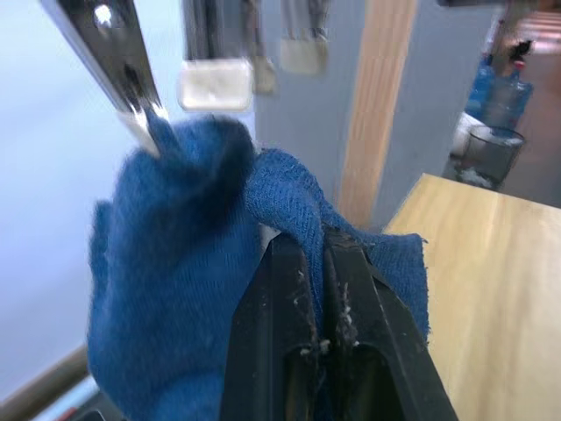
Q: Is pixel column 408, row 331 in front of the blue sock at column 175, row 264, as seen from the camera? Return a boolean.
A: True
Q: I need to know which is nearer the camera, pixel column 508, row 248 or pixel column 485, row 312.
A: Pixel column 485, row 312.
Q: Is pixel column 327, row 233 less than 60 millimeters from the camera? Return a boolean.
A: False
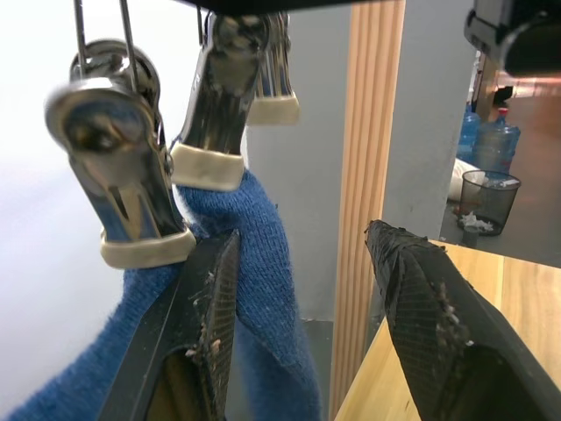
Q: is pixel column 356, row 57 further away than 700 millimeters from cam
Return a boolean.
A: False
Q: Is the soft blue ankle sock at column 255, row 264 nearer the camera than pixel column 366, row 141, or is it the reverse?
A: The soft blue ankle sock at column 255, row 264.
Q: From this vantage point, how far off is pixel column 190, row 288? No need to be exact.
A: Around 68 millimeters.
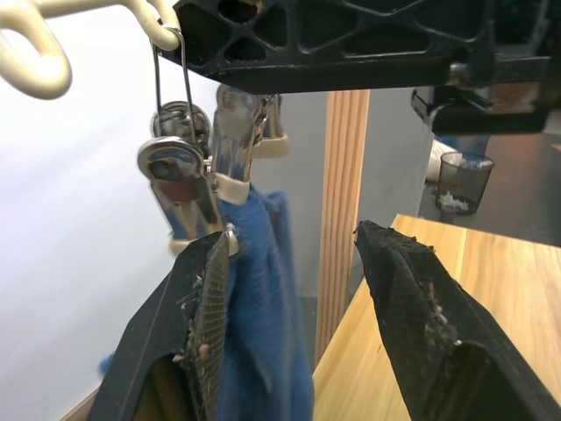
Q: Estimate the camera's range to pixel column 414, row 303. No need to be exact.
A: Around 68 millimeters.
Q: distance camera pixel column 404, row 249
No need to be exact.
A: Around 78 millimeters.
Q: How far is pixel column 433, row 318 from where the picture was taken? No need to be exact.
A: Around 63 millimeters.
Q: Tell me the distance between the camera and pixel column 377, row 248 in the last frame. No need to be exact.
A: Around 88 millimeters.
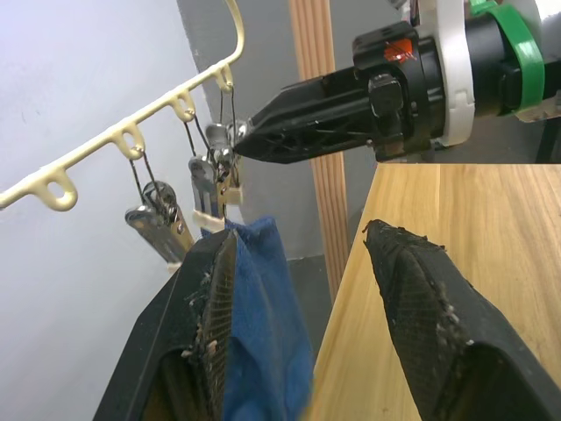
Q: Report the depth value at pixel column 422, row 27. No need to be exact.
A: Around 147 millimeters.
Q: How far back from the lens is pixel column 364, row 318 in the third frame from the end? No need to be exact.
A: Around 425 millimeters.
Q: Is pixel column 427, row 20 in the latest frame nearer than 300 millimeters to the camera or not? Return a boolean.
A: True
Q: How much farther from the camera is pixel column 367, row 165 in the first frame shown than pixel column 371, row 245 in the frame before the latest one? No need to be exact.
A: 303 millimeters.
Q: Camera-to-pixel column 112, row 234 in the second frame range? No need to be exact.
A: Around 81 millimeters.
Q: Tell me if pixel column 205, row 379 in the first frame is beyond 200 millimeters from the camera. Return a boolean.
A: False
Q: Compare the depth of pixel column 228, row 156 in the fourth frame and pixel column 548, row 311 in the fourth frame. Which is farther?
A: Pixel column 548, row 311 in the fourth frame.
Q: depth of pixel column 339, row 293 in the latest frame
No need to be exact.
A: Around 363 millimeters.
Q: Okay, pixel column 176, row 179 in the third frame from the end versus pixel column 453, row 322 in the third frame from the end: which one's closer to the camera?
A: Pixel column 453, row 322 in the third frame from the end.
